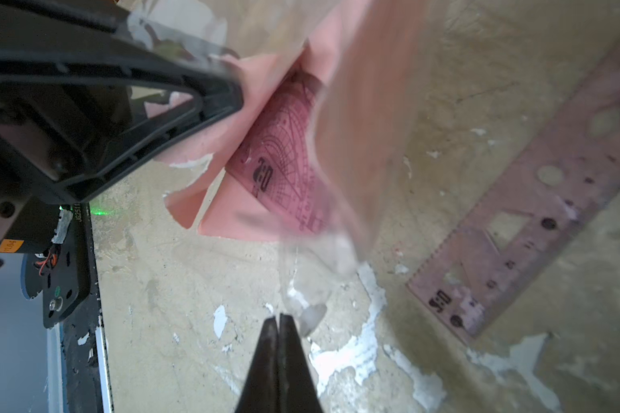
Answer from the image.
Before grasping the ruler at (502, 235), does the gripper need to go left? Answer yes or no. no
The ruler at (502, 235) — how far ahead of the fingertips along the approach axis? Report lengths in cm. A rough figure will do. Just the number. 3
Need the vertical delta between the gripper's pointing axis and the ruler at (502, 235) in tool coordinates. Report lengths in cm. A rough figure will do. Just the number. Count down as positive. -2
